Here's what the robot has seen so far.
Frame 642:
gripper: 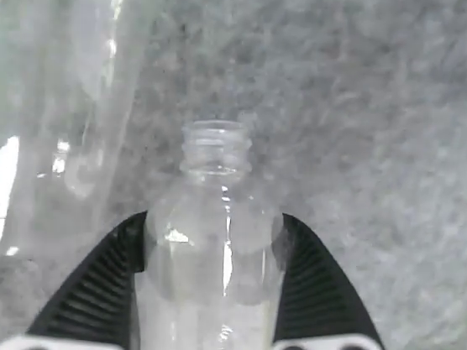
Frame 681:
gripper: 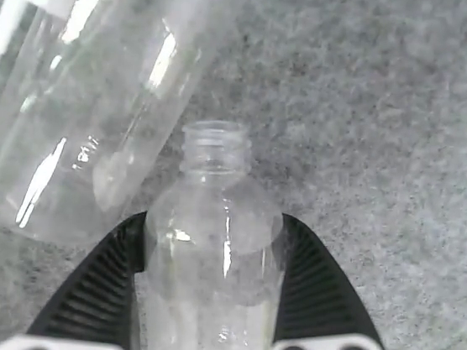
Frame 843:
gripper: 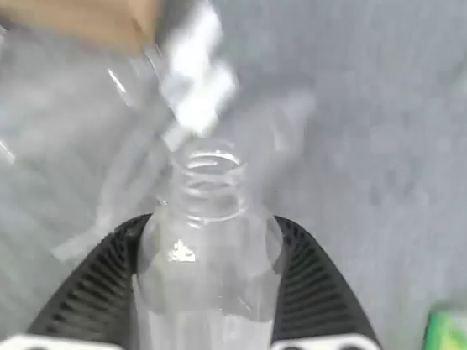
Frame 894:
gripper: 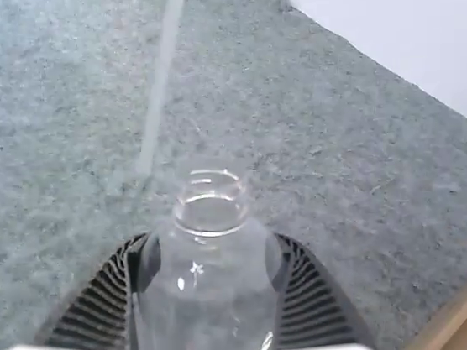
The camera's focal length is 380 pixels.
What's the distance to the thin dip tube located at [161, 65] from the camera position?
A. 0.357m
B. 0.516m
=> A
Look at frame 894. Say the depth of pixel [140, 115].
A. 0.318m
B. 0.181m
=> A
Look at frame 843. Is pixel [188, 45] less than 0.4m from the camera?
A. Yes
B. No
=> A
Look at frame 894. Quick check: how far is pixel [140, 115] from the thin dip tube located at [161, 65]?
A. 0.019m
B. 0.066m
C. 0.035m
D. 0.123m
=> B
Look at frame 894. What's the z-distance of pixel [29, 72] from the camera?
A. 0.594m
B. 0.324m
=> B
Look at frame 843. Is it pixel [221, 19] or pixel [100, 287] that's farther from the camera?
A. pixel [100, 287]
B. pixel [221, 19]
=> B
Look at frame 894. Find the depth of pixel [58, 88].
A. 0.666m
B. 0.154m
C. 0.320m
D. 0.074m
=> C
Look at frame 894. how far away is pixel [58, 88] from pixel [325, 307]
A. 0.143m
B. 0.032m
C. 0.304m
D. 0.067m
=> C
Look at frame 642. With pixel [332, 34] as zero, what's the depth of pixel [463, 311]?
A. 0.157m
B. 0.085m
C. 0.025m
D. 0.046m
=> D
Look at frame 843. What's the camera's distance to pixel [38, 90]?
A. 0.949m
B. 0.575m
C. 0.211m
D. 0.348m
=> C
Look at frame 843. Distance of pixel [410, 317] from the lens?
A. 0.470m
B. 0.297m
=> B
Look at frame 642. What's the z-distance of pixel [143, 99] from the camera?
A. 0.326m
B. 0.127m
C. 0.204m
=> B
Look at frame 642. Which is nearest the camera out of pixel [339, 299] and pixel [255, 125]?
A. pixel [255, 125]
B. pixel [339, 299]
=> B
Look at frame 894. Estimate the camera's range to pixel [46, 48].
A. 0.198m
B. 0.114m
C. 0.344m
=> C
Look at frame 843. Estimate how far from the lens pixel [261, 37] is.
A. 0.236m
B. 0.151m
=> A
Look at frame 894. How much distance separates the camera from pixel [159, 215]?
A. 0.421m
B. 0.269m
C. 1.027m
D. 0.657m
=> B
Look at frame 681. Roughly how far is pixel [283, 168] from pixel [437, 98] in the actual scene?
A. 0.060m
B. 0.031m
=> A
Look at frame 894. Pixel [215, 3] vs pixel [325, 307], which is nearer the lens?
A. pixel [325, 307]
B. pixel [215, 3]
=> A
